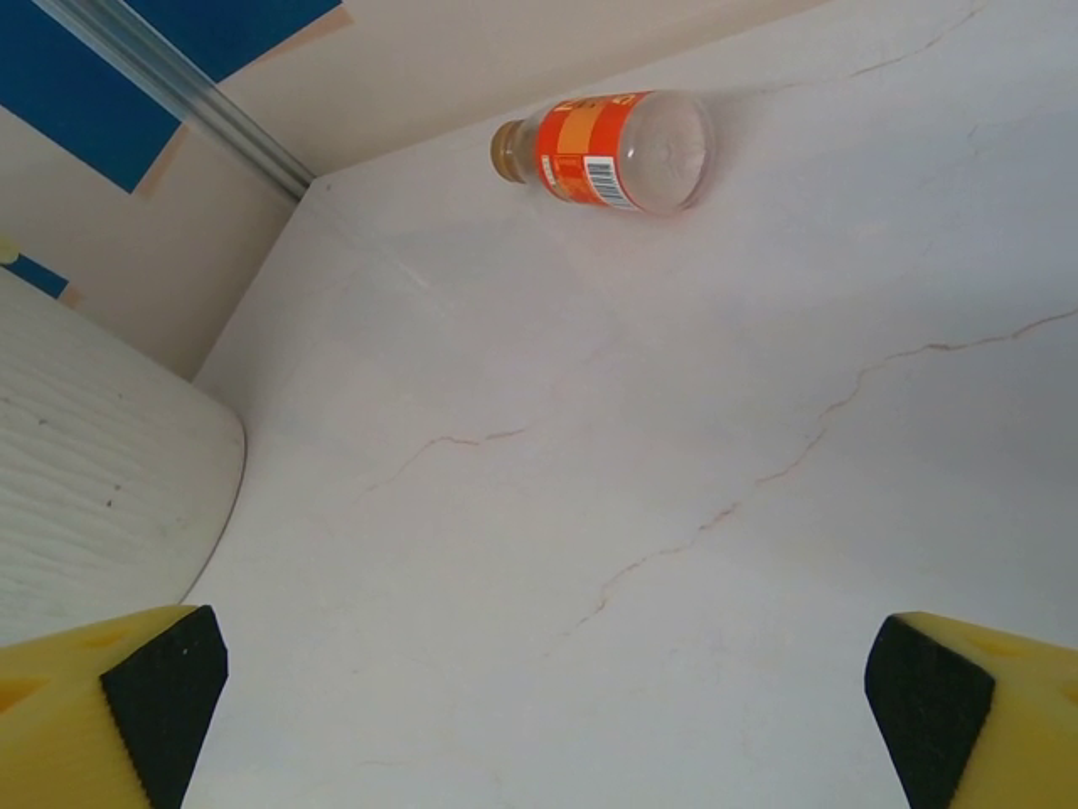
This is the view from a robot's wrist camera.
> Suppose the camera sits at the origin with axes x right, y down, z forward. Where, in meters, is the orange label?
(0.022, -0.138, 0.344)
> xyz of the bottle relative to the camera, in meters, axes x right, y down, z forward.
(0.049, -0.125, 0.325)
